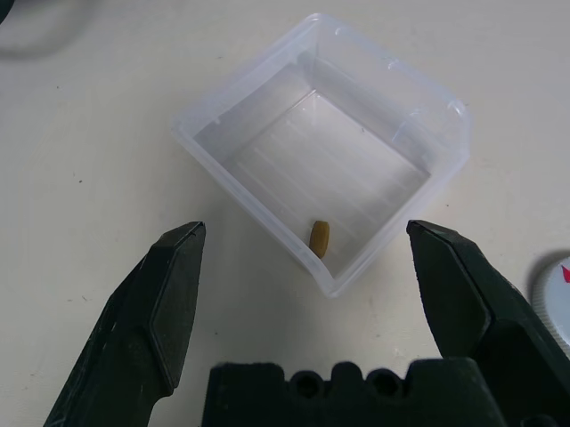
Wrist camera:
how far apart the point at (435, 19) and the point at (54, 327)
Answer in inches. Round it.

Approx. 12 in.

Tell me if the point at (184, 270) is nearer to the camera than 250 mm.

Yes.

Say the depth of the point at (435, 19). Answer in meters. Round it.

Approx. 0.24 m.

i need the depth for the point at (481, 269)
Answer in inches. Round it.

Approx. 3 in.

